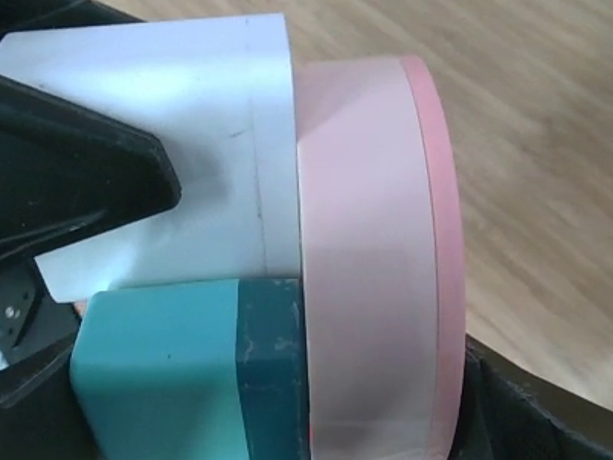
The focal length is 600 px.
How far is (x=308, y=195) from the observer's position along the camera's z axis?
10.5 cm

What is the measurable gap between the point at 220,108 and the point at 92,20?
42 mm

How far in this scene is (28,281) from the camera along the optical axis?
463mm

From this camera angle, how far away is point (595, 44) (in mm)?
221

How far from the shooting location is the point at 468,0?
251 millimetres

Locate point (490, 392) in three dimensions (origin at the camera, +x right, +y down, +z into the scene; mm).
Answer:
(34, 30, 109)

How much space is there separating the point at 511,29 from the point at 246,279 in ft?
0.583

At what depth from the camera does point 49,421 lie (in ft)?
0.338

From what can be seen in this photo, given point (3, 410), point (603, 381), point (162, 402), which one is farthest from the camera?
point (603, 381)

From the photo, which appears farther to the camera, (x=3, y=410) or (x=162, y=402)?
(x=162, y=402)

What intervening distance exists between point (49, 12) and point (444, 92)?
0.575 ft

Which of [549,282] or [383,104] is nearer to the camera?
[383,104]

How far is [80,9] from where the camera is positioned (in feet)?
0.403

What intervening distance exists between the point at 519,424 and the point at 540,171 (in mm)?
156

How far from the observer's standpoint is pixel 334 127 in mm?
108

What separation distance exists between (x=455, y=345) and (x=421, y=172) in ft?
0.099

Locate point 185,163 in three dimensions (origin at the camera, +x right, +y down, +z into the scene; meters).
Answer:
(-0.022, -0.012, 0.107)

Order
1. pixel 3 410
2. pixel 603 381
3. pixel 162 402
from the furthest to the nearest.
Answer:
pixel 603 381
pixel 162 402
pixel 3 410

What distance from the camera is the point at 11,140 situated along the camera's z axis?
0.092m

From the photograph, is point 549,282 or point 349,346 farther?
point 549,282

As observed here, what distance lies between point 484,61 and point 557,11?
0.031 metres

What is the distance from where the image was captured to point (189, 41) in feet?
0.362

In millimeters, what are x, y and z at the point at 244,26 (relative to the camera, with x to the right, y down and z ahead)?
(-12, -38, 113)
